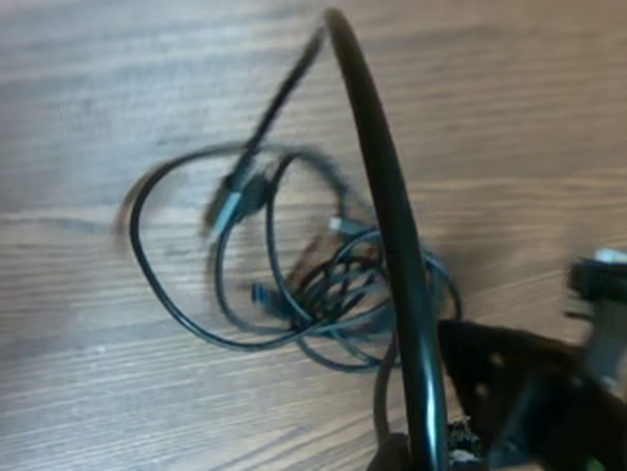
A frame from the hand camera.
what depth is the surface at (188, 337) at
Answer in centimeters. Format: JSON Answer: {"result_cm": 42.1}
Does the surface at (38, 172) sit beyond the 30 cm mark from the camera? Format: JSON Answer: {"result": true}
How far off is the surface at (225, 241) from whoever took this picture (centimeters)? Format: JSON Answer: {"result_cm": 42.1}
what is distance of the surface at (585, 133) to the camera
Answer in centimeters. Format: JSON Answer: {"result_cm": 51.7}
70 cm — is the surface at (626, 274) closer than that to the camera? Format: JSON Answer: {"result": true}
